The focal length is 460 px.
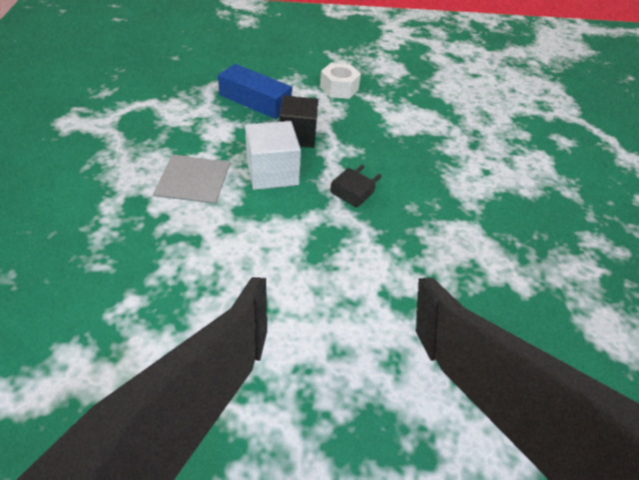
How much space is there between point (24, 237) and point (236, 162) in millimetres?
183

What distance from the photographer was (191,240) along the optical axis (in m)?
0.368

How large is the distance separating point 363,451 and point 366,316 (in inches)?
3.66

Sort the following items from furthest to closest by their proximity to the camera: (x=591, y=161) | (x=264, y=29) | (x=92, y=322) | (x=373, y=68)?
(x=264, y=29)
(x=373, y=68)
(x=591, y=161)
(x=92, y=322)

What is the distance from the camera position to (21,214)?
1.222ft

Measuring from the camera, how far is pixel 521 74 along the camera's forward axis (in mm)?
588

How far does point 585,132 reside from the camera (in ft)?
1.679

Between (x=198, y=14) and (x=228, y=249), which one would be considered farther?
(x=198, y=14)

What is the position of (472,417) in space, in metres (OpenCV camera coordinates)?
(0.096, 0.111, 0.291)

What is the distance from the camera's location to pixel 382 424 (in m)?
0.284

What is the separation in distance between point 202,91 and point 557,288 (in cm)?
40.1

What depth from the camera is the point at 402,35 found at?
0.635 m

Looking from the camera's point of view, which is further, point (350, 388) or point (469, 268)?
point (469, 268)

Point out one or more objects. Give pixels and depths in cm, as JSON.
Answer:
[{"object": "nut", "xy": [339, 85], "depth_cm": 50.8}, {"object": "tile", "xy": [192, 179], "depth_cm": 41.1}, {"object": "charger", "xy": [353, 186], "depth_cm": 40.1}, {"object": "block", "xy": [273, 154], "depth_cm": 38.6}]

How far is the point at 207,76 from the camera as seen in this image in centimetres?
52.9

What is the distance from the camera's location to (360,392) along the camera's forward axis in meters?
0.296

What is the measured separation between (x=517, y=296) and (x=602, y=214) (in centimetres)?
14.4

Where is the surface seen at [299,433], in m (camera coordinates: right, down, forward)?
(-0.012, 0.115, 0.276)
